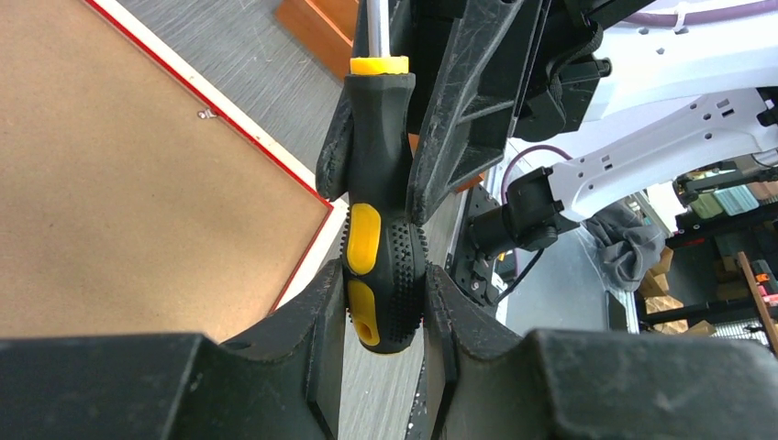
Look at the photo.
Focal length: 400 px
<question>How far are the tips of the gripper jaws from the small metal clip located at column 210, row 115? Answer in a sentence.</question>
<answer>I'd put it at 0.288 m.</answer>
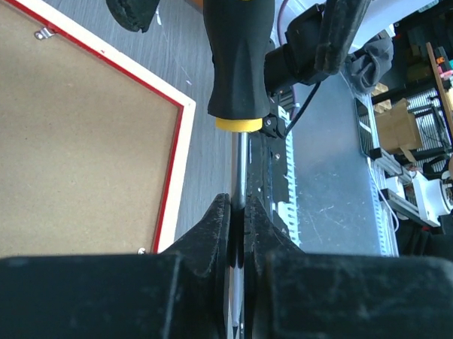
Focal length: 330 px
<question>How far are the tips of the gripper jaws from the handle located at column 241, row 53? Answer in a sentence.</question>
<answer>I'd put it at 0.070 m.</answer>
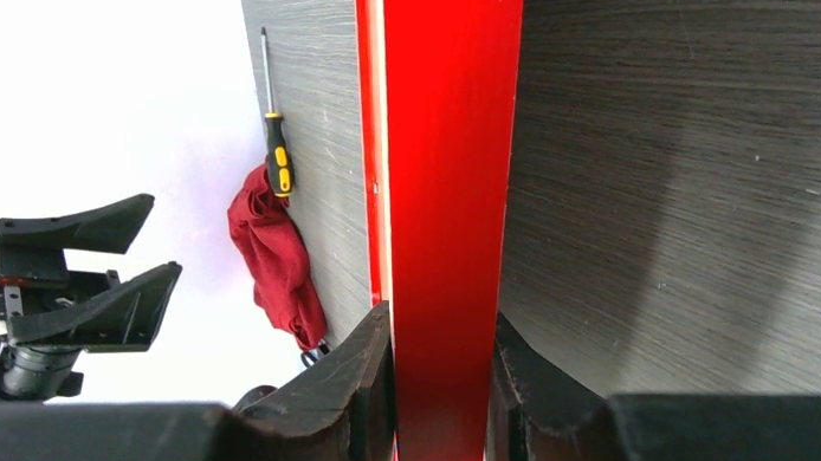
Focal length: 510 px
<question>How far are the tips of the gripper jaws from the red rail located at column 447, row 199? Answer in a sentence.</question>
<answer>I'd put it at 0.067 m.</answer>
